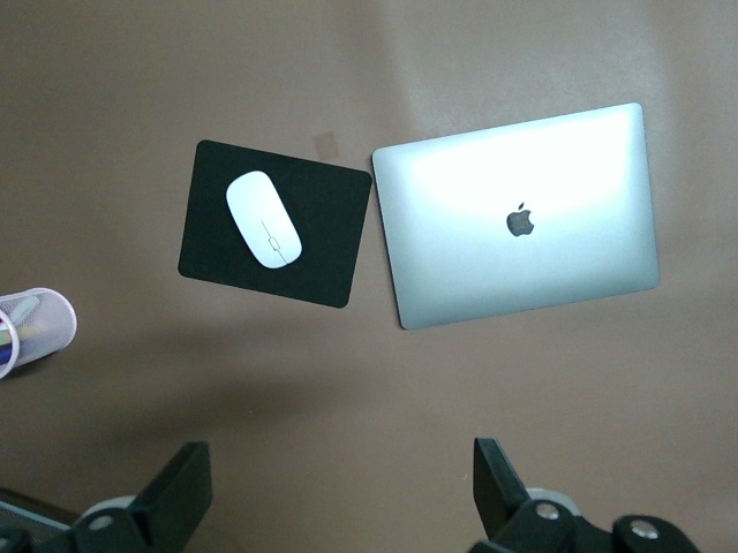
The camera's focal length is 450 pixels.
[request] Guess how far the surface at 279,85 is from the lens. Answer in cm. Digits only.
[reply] 50.3
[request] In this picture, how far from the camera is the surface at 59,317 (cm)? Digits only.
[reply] 52.7
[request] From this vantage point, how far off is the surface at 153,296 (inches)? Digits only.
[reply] 21.2
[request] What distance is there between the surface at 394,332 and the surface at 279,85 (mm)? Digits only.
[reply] 313
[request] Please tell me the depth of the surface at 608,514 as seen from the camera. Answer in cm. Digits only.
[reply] 55.8
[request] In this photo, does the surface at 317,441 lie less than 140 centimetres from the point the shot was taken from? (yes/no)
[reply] yes
